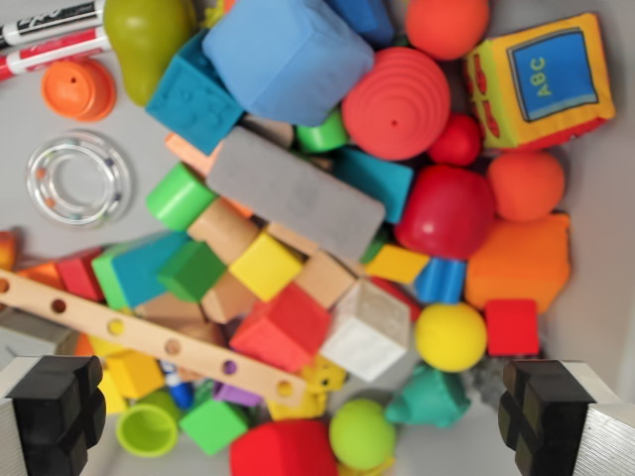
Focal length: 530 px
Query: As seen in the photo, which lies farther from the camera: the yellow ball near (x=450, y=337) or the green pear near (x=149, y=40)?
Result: The yellow ball.
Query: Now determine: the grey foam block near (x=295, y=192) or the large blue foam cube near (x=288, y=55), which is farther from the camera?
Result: The grey foam block.
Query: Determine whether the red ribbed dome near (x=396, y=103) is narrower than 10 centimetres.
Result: Yes.
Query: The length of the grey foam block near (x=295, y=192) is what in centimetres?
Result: 12.7 centimetres.
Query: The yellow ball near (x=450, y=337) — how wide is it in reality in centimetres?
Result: 5.9 centimetres.
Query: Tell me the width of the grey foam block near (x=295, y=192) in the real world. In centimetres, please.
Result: 4.9 centimetres.
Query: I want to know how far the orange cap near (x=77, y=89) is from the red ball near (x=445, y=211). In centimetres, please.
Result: 28.4 centimetres.
